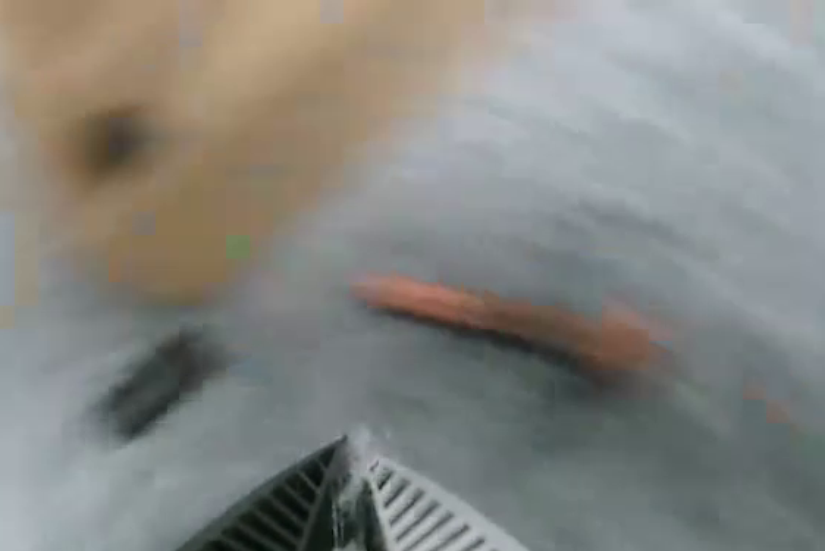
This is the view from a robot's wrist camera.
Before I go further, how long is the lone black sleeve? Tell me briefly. around 4.6 cm
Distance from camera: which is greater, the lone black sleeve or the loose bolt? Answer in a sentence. It would be the lone black sleeve.
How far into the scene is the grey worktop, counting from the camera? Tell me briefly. Around 14.0 cm.
